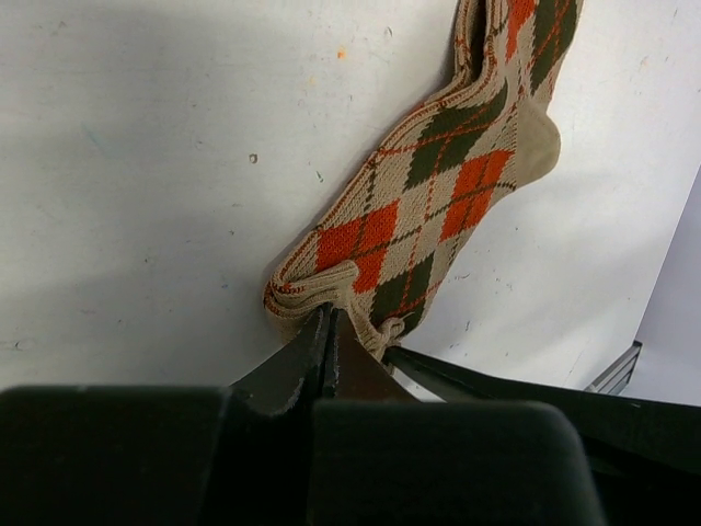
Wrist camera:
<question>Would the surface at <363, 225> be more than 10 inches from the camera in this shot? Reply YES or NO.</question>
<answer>NO.</answer>
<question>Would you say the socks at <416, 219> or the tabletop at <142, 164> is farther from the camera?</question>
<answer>The socks.</answer>
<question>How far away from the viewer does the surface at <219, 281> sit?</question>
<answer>5.2 inches.</answer>
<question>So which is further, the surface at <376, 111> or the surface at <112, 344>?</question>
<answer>The surface at <376, 111>.</answer>
